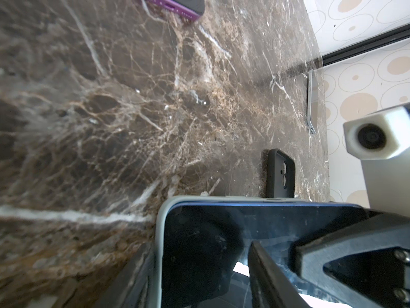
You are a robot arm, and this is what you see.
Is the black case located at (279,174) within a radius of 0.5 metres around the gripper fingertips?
yes

